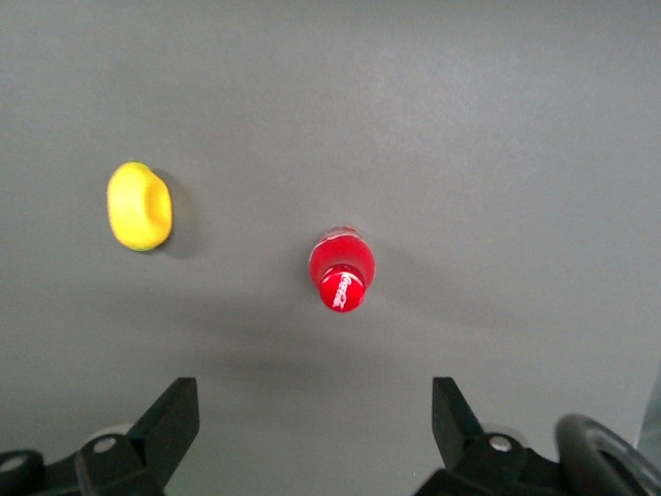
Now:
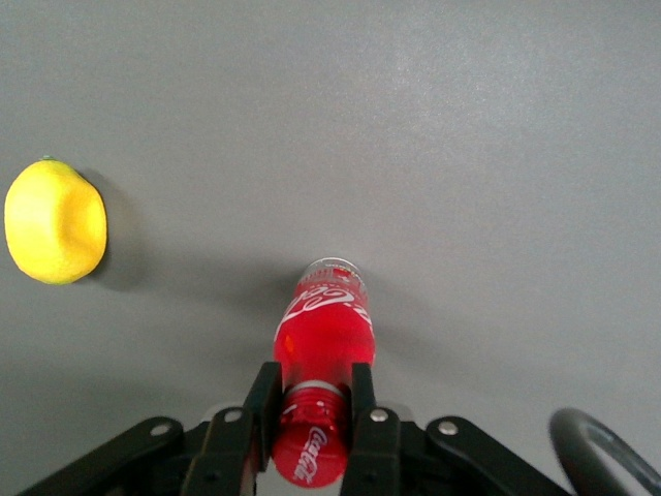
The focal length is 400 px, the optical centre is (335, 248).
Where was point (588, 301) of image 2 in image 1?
[527, 248]
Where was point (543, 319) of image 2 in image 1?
[496, 263]
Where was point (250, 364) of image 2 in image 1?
[280, 309]
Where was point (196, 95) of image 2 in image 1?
[235, 111]
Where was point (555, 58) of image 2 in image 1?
[488, 74]
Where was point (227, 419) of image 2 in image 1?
on the gripper
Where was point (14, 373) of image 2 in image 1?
[102, 326]
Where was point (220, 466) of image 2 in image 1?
on the gripper
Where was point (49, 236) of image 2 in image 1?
[140, 213]
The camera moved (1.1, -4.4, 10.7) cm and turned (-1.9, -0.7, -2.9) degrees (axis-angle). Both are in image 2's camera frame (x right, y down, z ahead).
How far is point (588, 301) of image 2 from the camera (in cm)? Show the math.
Same point in image 1: (527, 248)
Lens distortion: small
With the camera's turn undone = (527, 248) rotated by (1.9, 0.7, 2.9) degrees = (533, 245)
Parallax in y = 245 - 301 = -56 px
Pixels from centre = 245 - 248 = -3 px
Depth = (focal length · move down - pixels from centre · move ahead) / parallax = (400 · (-4.4) - (-3) · 10.7) / (-56) = (-1760 - (-32.1)) / (-56) = -1727.9 / (-56) = 30.9 cm
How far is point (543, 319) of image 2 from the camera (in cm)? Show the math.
Same point in image 1: (496, 263)
Lens distortion: small
With the camera's turn undone = (496, 263) rotated by (1.9, 0.7, 2.9) degrees = (501, 258)
Parallax in y = 258 - 319 = -61 px
Pixels from centre = 258 - 248 = 10 px
Depth = (focal length · move down - pixels from centre · move ahead) / parallax = (400 · (-4.4) - 10 · 10.7) / (-61) = (-1760 - 107) / (-61) = -1867 / (-61) = 30.6 cm
